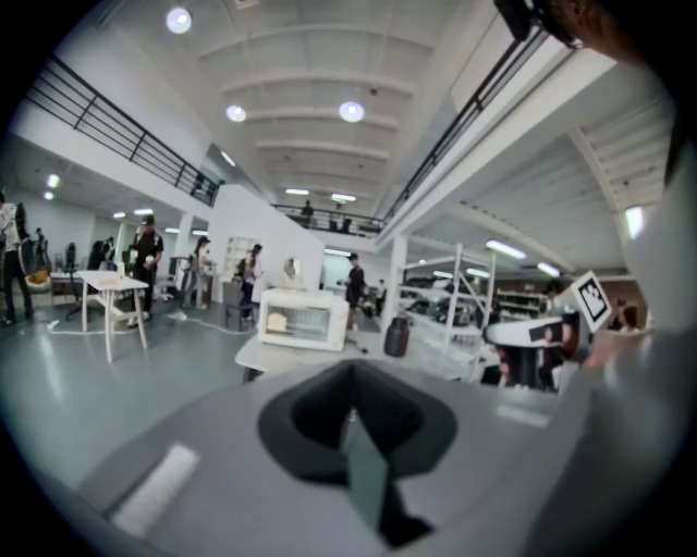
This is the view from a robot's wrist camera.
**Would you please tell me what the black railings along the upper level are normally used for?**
Keeping people from falling

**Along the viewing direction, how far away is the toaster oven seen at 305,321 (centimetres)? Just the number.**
100

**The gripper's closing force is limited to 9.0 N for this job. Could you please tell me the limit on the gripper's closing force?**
9.0 N

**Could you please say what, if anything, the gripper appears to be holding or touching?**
The gripper does not clearly appear to be holding or touching any object.

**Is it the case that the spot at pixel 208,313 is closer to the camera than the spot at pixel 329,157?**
Yes.

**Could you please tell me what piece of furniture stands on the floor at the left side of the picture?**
A small white table

